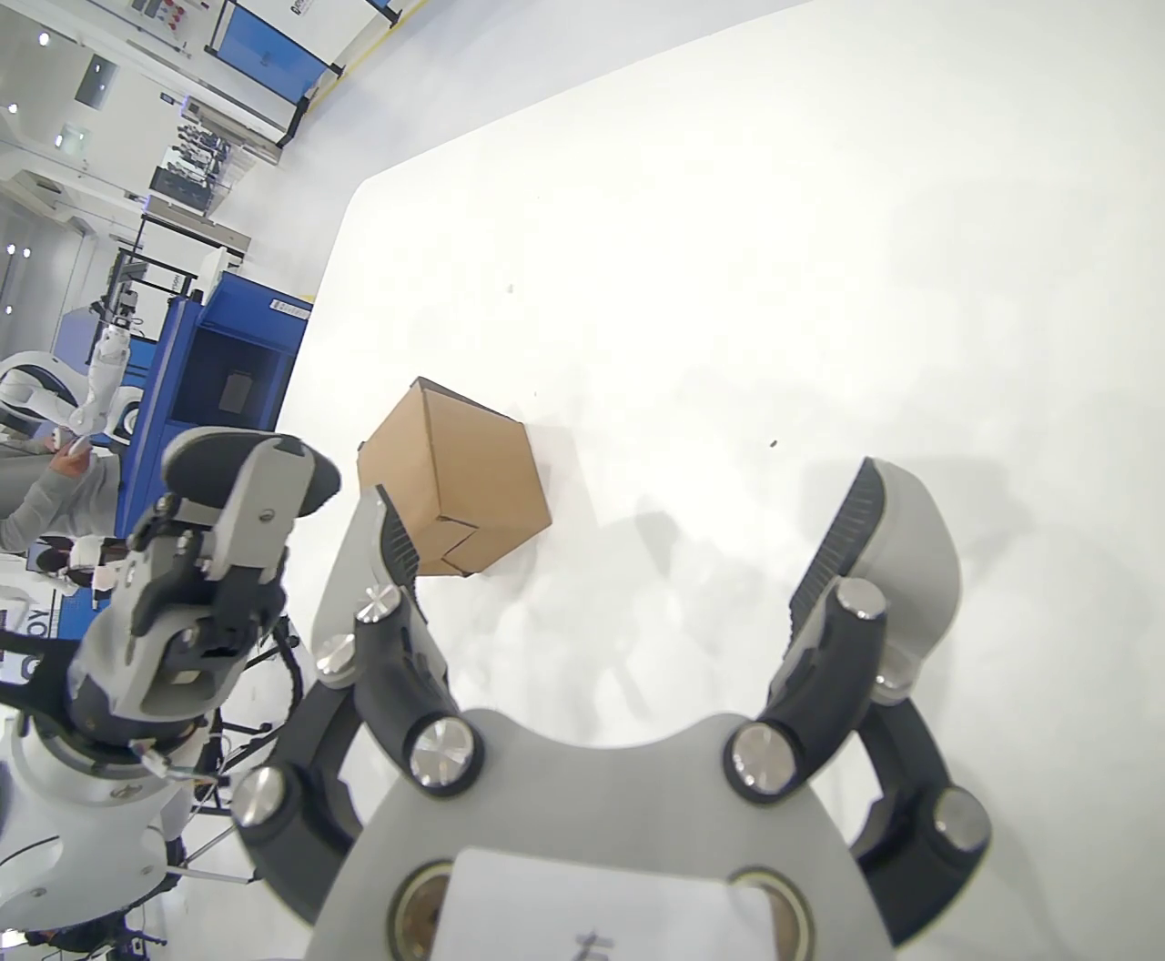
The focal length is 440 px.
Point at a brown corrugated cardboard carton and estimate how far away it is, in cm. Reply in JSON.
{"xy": [455, 465], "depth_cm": 24.1}
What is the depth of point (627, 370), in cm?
26.4
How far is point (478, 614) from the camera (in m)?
0.30
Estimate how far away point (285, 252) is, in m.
3.67
